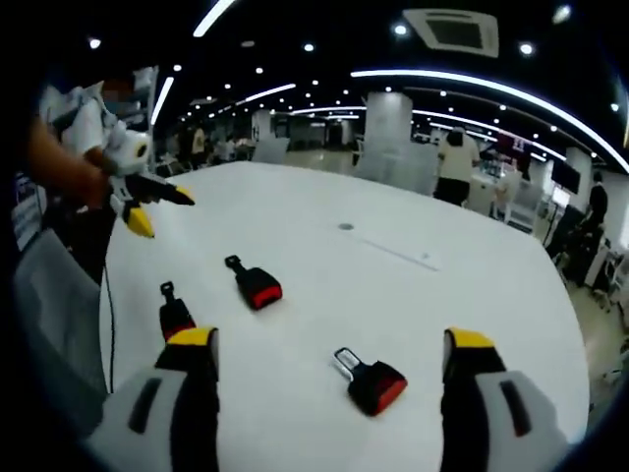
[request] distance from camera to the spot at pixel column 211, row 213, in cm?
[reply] 59.4
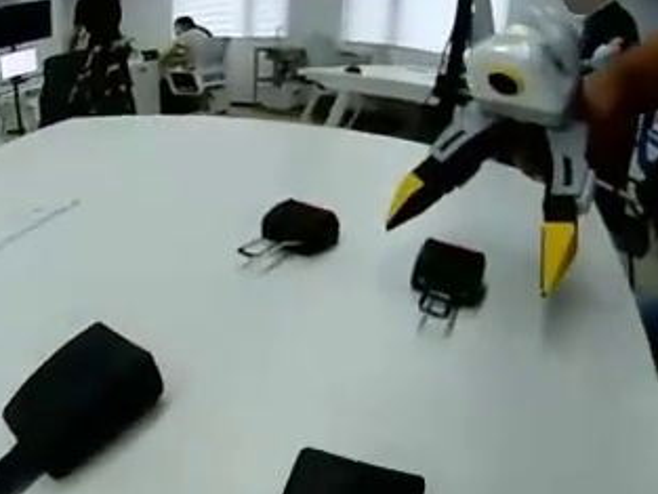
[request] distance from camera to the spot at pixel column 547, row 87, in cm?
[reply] 26.4
